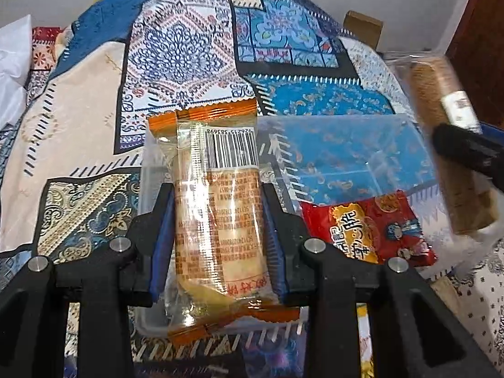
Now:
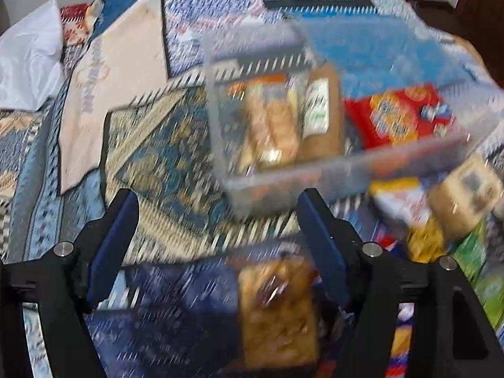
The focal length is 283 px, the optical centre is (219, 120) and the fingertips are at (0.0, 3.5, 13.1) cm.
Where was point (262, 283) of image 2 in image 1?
out of view
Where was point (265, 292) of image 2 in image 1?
out of view
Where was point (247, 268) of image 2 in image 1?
out of view
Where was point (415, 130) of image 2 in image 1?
[377, 252]
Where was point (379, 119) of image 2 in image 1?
[340, 234]
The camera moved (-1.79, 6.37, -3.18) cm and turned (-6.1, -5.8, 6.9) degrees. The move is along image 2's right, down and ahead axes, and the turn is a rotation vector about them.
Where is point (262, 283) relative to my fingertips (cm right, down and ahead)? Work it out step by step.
Same point in image 1: out of view, so can't triangulate
Depth by eye ≈ 15.1 cm
Right of the camera ≈ 2.6 cm
Down from the camera ≈ 10.0 cm
From the fingertips = (right, down, depth) − fingertips = (2.6, 10.0, 15.1) − (0.0, 3.5, 13.1) = (2.6, 6.5, 2.0) cm
Between the fingers? no
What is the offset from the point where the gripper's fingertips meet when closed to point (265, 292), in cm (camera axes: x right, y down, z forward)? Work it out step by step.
Same point in image 1: out of view, so can't triangulate
Depth by eye ≈ 14.7 cm
Right of the camera ≈ 2.8 cm
Down from the camera ≈ 10.5 cm
From the fingertips = (right, down, depth) − fingertips = (2.8, 10.5, 14.7) − (0.0, 3.5, 13.1) = (2.8, 7.0, 1.6) cm
Between the fingers? no
